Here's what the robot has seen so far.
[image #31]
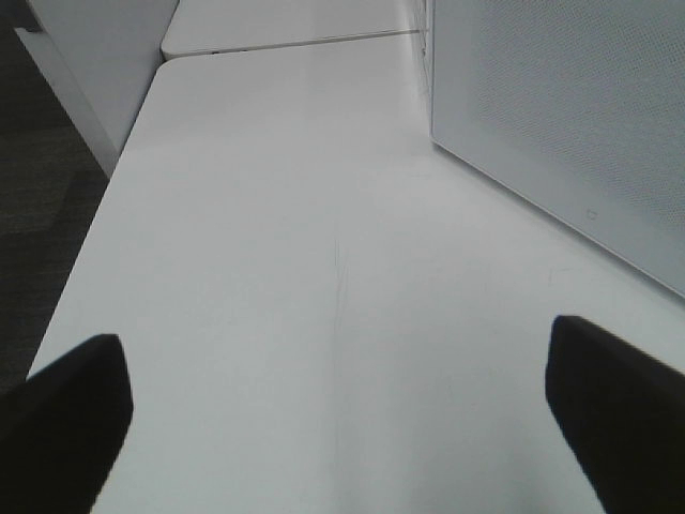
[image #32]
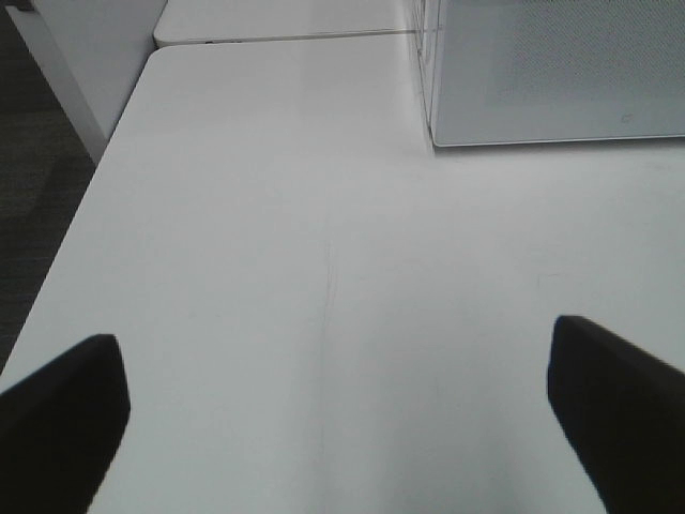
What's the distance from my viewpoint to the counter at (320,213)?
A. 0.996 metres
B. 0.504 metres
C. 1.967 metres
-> B
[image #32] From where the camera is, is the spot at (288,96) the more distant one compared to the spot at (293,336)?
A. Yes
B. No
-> A
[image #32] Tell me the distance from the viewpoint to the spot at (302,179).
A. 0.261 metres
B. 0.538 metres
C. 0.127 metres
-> B
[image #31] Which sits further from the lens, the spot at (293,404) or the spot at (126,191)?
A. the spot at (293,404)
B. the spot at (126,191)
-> B
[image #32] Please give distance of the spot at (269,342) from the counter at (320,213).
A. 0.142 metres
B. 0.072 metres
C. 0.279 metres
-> A
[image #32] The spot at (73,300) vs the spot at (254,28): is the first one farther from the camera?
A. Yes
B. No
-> B
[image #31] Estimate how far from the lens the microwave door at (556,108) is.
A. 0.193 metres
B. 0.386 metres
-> B
